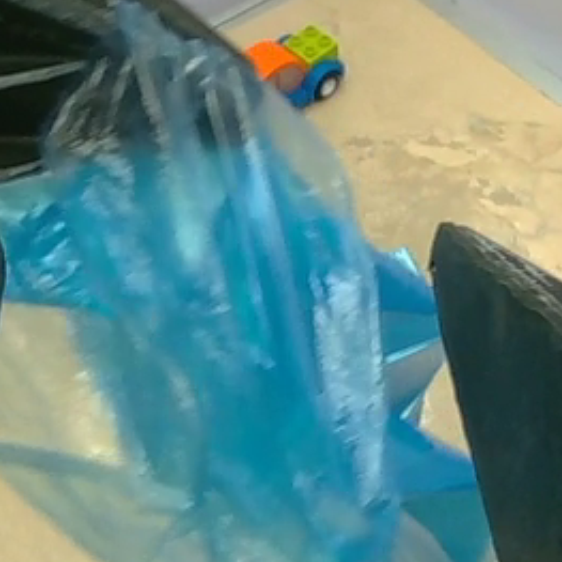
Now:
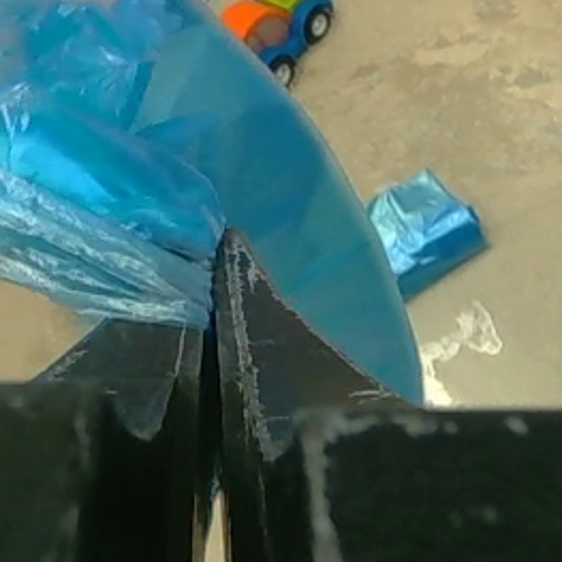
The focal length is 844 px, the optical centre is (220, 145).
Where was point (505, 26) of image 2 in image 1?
[491, 146]
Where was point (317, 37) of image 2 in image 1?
[323, 97]
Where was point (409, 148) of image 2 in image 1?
[385, 223]
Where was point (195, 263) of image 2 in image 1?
moved
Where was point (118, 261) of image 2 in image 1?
moved
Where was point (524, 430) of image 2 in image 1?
on the gripper
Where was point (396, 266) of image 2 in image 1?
hidden
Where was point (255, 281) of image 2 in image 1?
on the gripper
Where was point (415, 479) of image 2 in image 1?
on the gripper
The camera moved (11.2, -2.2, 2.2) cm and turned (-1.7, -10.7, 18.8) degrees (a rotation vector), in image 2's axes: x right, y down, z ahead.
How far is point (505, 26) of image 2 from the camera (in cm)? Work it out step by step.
In image 1: (491, 146)
Lens distortion: small
Without the rotation = (491, 146) rotated by (1.7, 10.7, -18.8) degrees = (656, -2)
Parallax in x = 656 - 505 = 151 px
Pixels from centre = 656 - 220 = 436 px
Depth = (focal length × move right - pixels from centre × move ahead) / parallax = (844 × 11.2 - 436 × 2.2) / 151 = (9452.8 - 959.2) / 151 = 8493.6 / 151 = 56.2 cm
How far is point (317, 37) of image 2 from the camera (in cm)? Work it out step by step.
In image 1: (323, 97)
Lens distortion: small
Without the rotation = (323, 97) rotated by (1.7, 10.7, -18.8) degrees = (460, 11)
Parallax in x = 460 - 317 = 143 px
Pixels from centre = 460 - 220 = 240 px
Depth = (focal length × move right - pixels from centre × move ahead) / parallax = (844 × 11.2 - 240 × 2.2) / 143 = (9452.8 - 528) / 143 = 8924.8 / 143 = 62.4 cm
